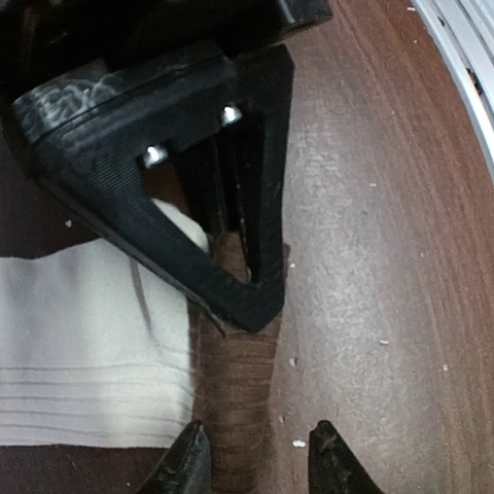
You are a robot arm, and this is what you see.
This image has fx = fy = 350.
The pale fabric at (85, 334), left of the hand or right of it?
Left
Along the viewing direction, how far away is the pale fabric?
4.5 inches
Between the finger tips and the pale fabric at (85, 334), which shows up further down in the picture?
The finger tips
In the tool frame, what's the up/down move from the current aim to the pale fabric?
Up 0.5 inches
